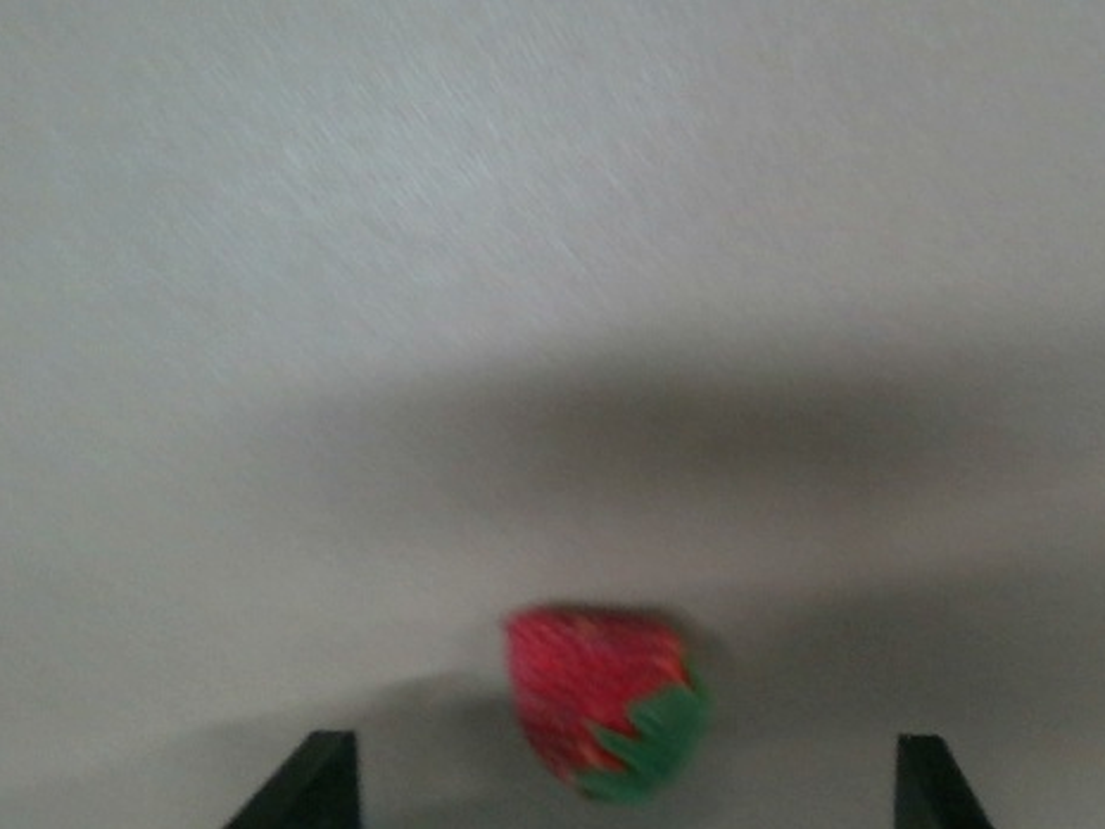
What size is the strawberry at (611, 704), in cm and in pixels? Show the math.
Actual span ≈ 3.3 cm
Endpoints: (516, 704), (706, 704)
Apparent span = 706 - 516 = 190 px
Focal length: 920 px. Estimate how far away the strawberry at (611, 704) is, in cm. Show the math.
Distance from the camera = focal length × actual span / apparent span = 920 × 3.3 / 190 = 16.0 cm
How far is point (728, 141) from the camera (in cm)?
15.9
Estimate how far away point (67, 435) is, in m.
0.159
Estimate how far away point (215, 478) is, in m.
0.162
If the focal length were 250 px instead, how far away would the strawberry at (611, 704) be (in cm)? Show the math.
Distance from the camera = focal length × actual span / apparent span = 250 × 3.3 / 190 = 4.3 cm
